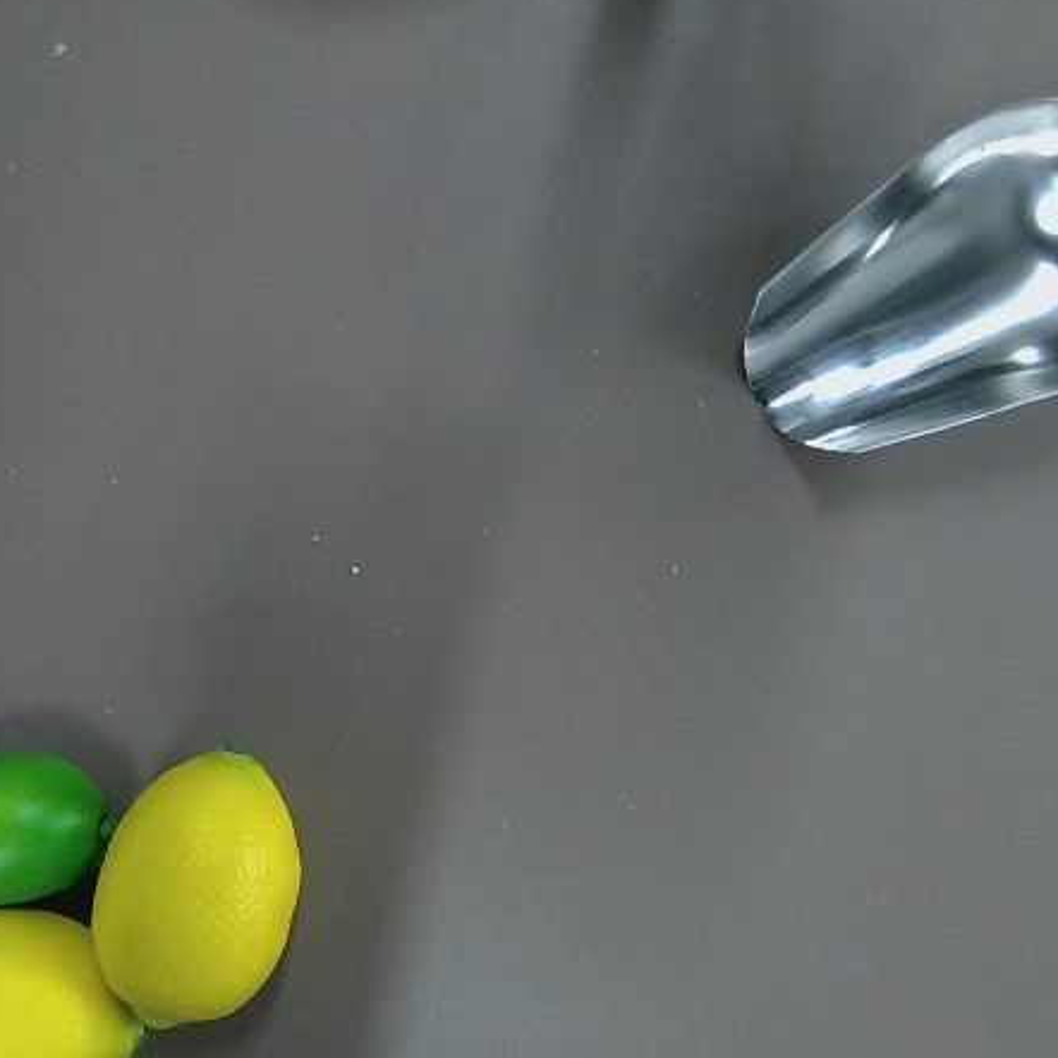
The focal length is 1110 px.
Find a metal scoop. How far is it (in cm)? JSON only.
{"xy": [970, 271], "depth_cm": 38.7}
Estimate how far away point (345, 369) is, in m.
0.428
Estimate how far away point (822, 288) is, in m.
0.397
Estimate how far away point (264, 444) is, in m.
0.427
